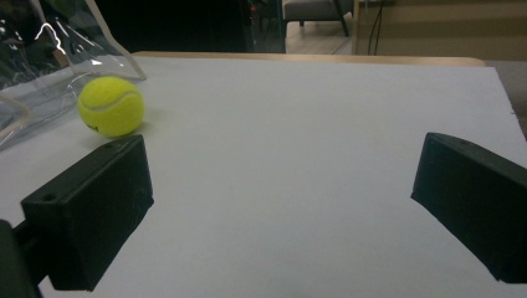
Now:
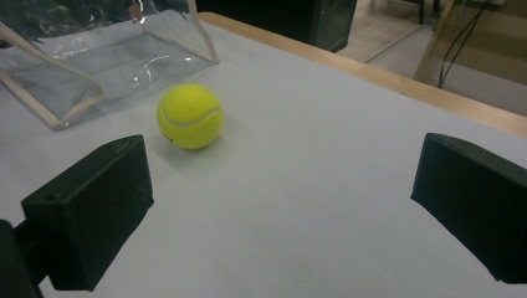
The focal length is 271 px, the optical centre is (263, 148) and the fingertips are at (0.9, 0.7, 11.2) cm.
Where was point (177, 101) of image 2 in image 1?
[91, 89]
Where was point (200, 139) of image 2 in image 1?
[123, 122]
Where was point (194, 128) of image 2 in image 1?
[112, 110]
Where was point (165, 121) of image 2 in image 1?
[85, 109]
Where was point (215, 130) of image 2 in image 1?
[137, 112]
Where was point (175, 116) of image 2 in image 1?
[92, 101]
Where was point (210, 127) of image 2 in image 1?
[129, 107]
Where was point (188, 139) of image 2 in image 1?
[110, 123]
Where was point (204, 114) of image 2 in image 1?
[120, 96]
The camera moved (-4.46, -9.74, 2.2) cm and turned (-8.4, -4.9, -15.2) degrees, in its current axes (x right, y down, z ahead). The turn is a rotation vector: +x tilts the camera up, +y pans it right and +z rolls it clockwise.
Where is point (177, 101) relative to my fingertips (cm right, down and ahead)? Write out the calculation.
Match in image 1: (91, 89)
Lens distortion: small
Corrected for the turn = (91, 89) rotated by (8.4, 4.9, 15.2) degrees = (140, 9)
Parallax in y = 9 − 101 = -92 px
Pixels from centre = 9 − 148 = -139 px
Depth = (focal length × move down − pixels from centre × move ahead) ÷ parallax = (271 × (-9.74) − (-139) × 2.2) ÷ (-92) = (-2639.54 − (-305.8)) ÷ (-92) = -2333.74 ÷ (-92) = 25.4 cm
Right of the camera = (x − centre x) × depth ÷ focal length = (177 − 263) × 25.4 ÷ 271 = -8.1 cm
Down from the camera = (y − centre y) × depth ÷ focal length = (101 − 148) × 25.4 ÷ 271 = -4.4 cm
From the fingertips = (right, down, depth) − fingertips = (-8.1, -4.4, 25.4) − (0.9, 0.7, 11.2) = (-9.0, -5.1, 14.2) cm
If I closed now, would that point be between the fingertips? no
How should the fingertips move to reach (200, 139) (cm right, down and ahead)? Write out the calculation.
Match in image 1: (123, 122)
Lens distortion: small
Corrected for the turn = (123, 122) rotated by (8.4, 4.9, 15.2) degrees = (163, 50)
Parallax in y = 50 − 139 = -89 px
Pixels from centre = 50 − 148 = -98 px
Depth = (focal length × move down − pixels from centre × move ahead) ÷ parallax = (271 × (-9.74) − (-98) × 2.2) ÷ (-89) = (-2639.54 − (-215.6)) ÷ (-89) = -2423.94 ÷ (-89) = 27.2 cm
Right of the camera = (x − centre x) × depth ÷ focal length = (200 − 263) × 27.2 ÷ 271 = -6.3 cm
Down from the camera = (y − centre y) × depth ÷ focal length = (139 − 148) × 27.2 ÷ 271 = -0.9 cm
From the fingertips = (right, down, depth) − fingertips = (-6.3, -0.9, 27.2) − (0.9, 0.7, 11.2) = (-7.2, -1.6, 16.0) cm
If I closed now, would that point be between the fingertips? no
